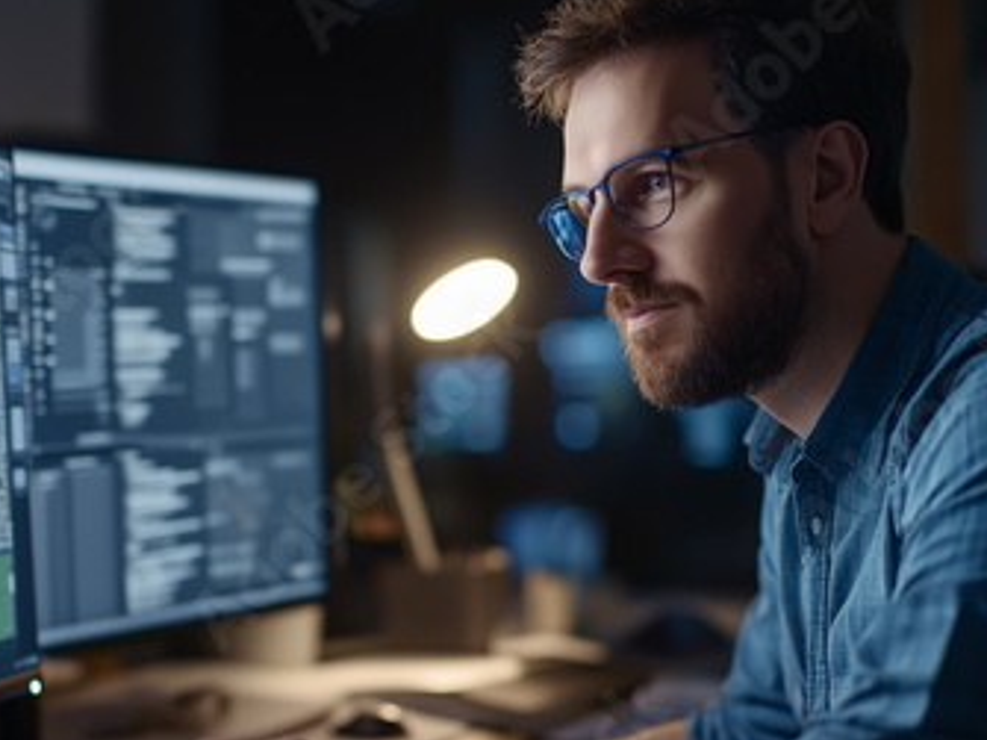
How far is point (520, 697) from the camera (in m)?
1.349
